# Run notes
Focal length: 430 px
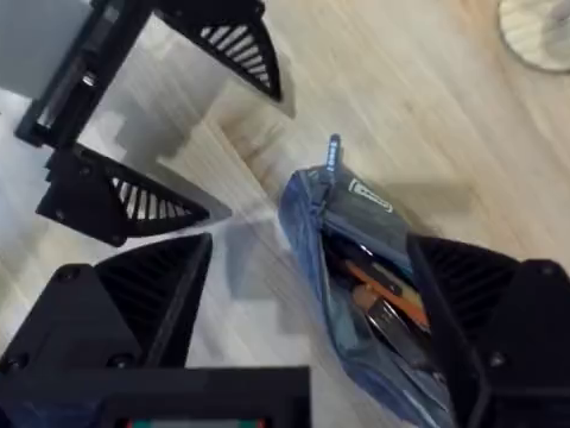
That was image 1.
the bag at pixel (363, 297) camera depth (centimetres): 33.7
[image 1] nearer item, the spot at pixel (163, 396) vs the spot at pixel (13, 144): spot at pixel (163, 396)
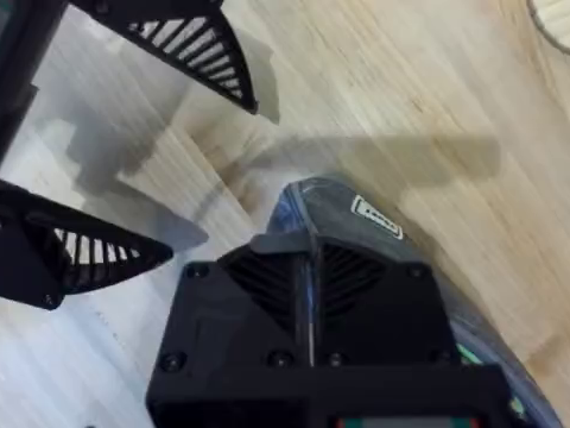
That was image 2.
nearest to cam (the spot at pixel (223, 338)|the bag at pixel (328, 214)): spot at pixel (223, 338)
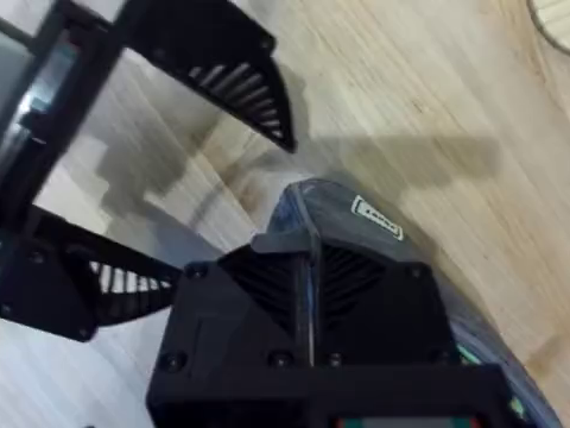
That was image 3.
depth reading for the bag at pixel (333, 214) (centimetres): 23.3
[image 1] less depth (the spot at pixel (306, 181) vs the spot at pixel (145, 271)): spot at pixel (145, 271)
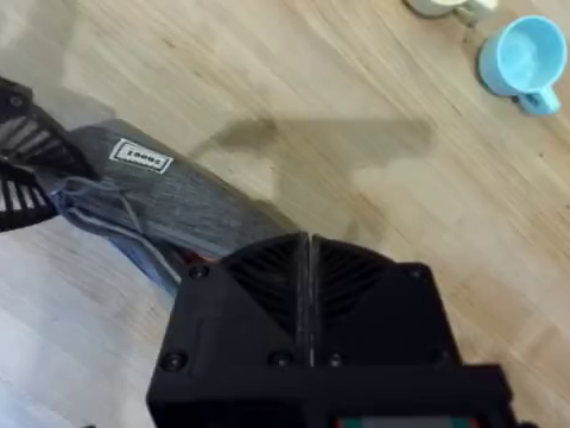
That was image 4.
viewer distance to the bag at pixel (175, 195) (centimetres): 29.0
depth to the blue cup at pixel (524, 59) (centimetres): 33.1
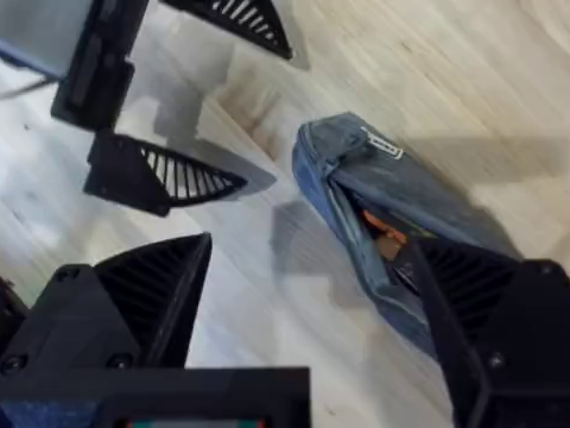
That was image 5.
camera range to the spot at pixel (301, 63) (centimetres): 37.2
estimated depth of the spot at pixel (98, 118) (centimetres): 26.6
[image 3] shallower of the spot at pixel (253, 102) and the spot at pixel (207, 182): spot at pixel (253, 102)
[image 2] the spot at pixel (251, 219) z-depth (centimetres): 32.5
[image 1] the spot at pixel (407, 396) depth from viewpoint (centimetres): 31.0
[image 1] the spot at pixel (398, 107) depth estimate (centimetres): 37.5
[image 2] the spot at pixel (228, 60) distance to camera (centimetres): 22.2
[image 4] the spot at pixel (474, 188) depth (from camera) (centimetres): 36.4
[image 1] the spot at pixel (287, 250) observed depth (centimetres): 38.3
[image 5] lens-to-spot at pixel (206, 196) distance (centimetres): 32.2
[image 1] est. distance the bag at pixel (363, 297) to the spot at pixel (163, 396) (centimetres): 25.7
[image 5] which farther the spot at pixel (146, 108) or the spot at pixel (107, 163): spot at pixel (146, 108)
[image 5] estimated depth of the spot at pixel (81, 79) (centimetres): 25.1
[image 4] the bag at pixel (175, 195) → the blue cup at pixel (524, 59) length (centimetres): 28.5
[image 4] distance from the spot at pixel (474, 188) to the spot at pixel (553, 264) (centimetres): 10.4
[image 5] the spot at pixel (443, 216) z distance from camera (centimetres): 24.2
